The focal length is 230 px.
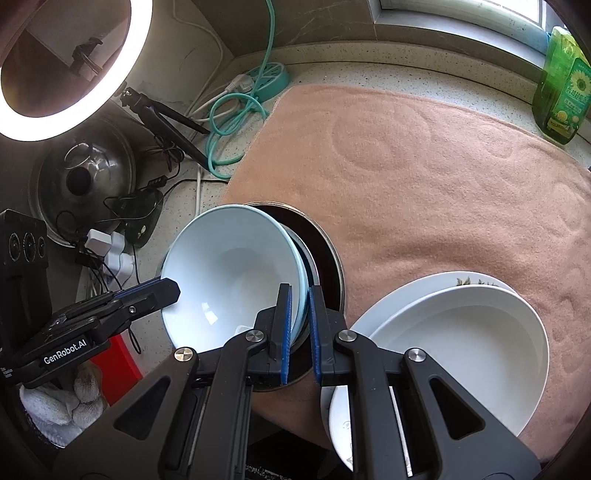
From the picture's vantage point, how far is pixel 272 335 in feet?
0.257

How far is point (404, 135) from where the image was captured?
0.723 feet

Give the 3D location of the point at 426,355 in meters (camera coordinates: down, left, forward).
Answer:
(0.043, -0.045, 0.063)

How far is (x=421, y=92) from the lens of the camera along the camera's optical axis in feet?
0.883

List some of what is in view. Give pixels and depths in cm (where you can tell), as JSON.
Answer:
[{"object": "lit ring light", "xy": [74, 66]}, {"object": "white knit glove", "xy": [55, 402]}, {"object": "pink towel", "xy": [424, 177], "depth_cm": 19.8}]

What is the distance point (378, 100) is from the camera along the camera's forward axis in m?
0.250

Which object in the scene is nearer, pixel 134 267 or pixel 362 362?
pixel 362 362

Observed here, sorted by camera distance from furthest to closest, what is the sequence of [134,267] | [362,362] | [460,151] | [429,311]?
[134,267]
[460,151]
[429,311]
[362,362]

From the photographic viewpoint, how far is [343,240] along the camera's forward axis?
211 millimetres

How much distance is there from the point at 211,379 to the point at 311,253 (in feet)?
0.315

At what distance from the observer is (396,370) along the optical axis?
6.2 centimetres

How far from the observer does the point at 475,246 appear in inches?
6.30

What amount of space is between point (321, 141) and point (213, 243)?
176 millimetres

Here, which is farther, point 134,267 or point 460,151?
point 134,267

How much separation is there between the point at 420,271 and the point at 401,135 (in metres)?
0.151

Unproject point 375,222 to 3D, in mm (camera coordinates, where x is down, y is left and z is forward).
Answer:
(-11, -73, 203)

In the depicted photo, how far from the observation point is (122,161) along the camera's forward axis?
405 millimetres

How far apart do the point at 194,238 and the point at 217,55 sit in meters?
0.498
